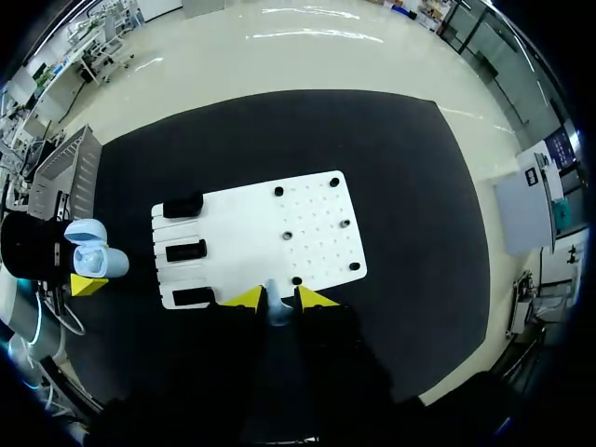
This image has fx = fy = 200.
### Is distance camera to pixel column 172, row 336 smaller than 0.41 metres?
Yes

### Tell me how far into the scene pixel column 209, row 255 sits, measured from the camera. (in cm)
24.6 centimetres

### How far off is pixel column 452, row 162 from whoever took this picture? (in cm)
31.6 centimetres

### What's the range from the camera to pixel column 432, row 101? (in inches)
14.2 inches

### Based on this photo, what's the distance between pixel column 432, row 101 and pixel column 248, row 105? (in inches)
19.3 inches

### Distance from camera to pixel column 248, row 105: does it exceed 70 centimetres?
No

